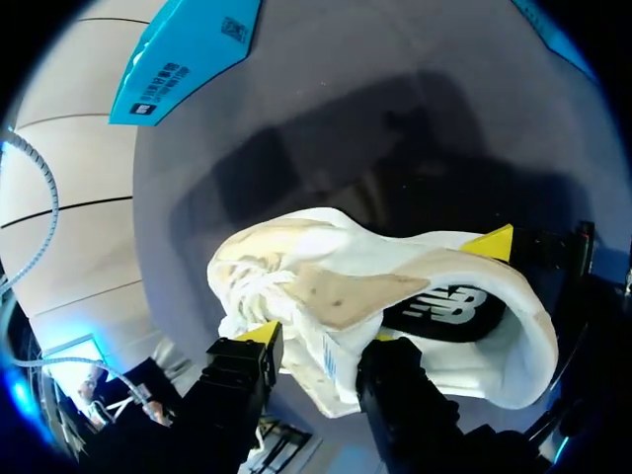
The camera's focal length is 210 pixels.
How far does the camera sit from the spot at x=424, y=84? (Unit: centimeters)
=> 12.3 centimeters
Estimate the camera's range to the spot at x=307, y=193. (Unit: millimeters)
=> 195 millimeters
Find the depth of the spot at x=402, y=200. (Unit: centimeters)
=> 15.7 centimeters
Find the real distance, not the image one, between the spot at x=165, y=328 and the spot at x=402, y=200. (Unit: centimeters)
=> 74.5 centimeters
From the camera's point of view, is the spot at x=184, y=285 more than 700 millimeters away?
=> no
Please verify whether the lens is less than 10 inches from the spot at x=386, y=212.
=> yes
